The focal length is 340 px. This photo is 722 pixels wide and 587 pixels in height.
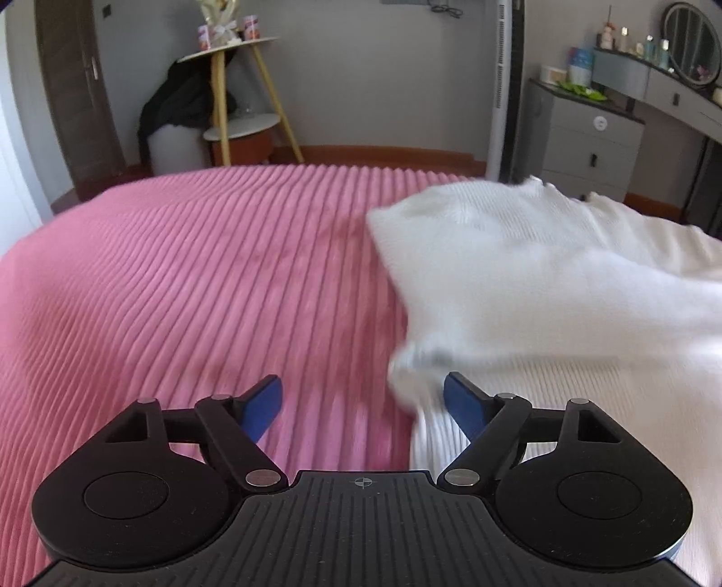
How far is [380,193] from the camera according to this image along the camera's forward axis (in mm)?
328

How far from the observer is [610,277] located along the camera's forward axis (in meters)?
0.223

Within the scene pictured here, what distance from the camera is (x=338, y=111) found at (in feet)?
5.016

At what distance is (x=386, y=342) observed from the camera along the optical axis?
20.2 centimetres

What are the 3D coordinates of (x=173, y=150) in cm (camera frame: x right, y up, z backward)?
(-96.3, 76.6, -141.5)

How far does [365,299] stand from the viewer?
0.744 ft

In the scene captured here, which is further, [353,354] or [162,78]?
[162,78]

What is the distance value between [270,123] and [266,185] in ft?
4.345

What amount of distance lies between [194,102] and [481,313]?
1718 millimetres

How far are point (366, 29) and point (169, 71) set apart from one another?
1070 mm

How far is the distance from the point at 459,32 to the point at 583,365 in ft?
5.208

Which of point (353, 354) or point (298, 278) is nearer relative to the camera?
point (353, 354)

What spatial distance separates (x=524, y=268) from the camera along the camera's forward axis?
23.1 cm

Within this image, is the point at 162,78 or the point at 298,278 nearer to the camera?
the point at 298,278

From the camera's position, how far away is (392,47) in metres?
1.242

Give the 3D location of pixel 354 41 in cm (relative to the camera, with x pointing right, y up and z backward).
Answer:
(-3.2, 121.4, -124.9)

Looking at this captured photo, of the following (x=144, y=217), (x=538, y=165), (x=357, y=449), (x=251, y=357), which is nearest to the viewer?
(x=357, y=449)

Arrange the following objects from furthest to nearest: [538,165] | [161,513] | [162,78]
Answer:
[162,78] > [538,165] > [161,513]

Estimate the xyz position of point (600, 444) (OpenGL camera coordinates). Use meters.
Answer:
(0.058, -0.035, -0.061)

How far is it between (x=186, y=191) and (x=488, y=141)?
153.1 cm

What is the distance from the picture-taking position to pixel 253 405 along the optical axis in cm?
10.7

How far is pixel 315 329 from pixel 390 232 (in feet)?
0.338

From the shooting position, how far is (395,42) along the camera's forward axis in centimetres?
122.1
